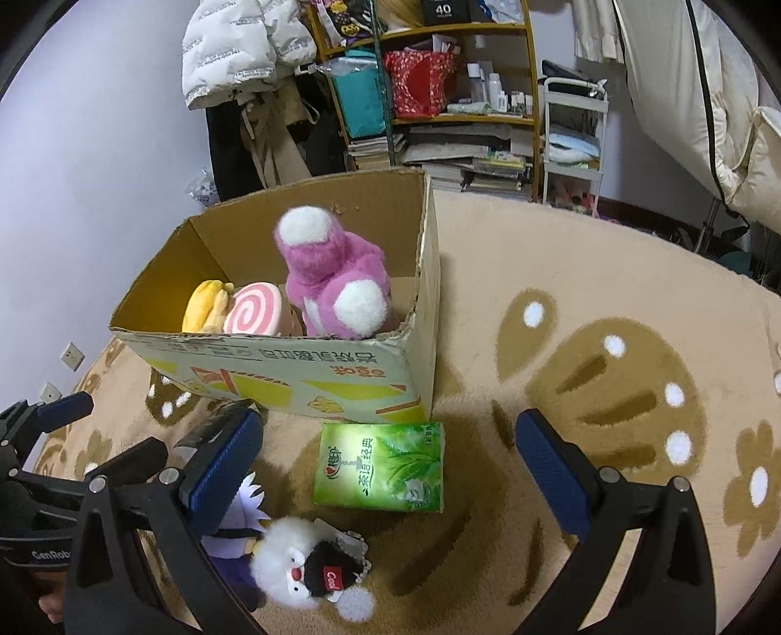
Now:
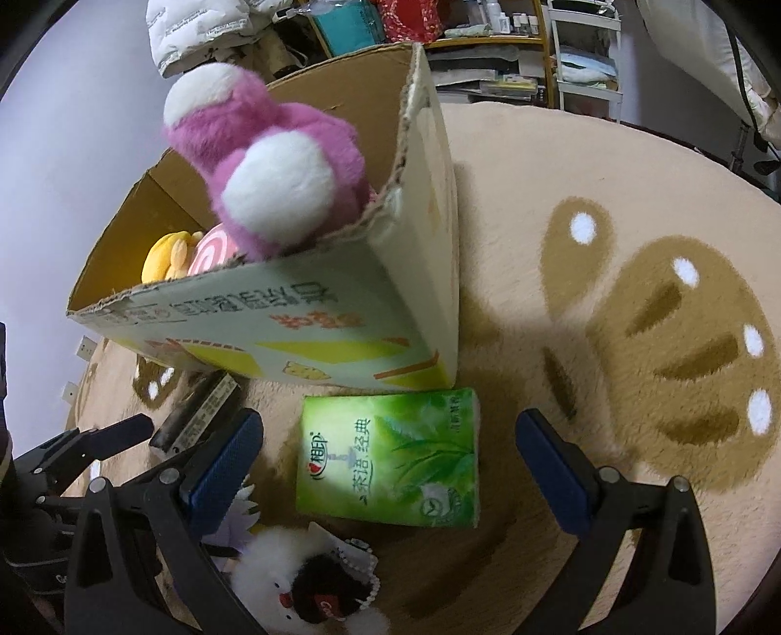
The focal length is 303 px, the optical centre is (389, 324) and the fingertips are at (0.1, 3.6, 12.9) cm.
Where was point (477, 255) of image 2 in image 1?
[451, 332]
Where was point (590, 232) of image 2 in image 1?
[539, 317]
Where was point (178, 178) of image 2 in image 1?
[214, 231]
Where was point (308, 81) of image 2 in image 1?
[343, 186]
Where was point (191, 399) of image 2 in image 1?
[213, 421]
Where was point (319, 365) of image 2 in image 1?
[340, 401]
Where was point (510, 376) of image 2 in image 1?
[467, 417]
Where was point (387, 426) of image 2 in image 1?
[384, 443]
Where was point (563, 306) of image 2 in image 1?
[509, 372]
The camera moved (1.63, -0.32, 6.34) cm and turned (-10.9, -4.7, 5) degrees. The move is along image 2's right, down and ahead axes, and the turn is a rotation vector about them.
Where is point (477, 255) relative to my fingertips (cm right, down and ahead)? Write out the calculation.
Same point in image 1: (451, 332)
Lens distortion: too large to triangulate
Estimated depth: about 16.7 cm
Right of the camera: about 5.1 cm
Down from the camera: about -4.0 cm
Offset = (right, down, depth) - fingertips = (5.1, -4.0, 16.7) - (0.1, 3.6, 12.9) = (5.0, -7.6, 3.8) cm
Between the fingers? no
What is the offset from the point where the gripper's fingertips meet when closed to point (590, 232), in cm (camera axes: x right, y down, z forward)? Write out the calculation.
Same point in image 1: (539, 317)
Lens distortion: too large to triangulate
Estimated depth: about 14.9 cm
Right of the camera: about 12.4 cm
Down from the camera: about -5.6 cm
Offset = (right, down, depth) - fingertips = (12.4, -5.6, 14.9) - (0.1, 3.6, 12.9) = (12.3, -9.2, 2.0) cm
Between the fingers? no
